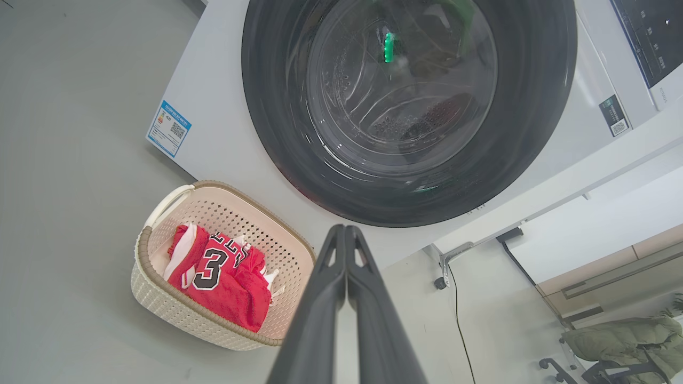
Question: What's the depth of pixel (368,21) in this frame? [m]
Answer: ~0.393 meters

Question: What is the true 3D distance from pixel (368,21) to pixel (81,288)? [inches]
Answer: ~23.2 inches

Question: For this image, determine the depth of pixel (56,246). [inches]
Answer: ~14.0 inches

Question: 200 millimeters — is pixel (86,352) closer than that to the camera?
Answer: No

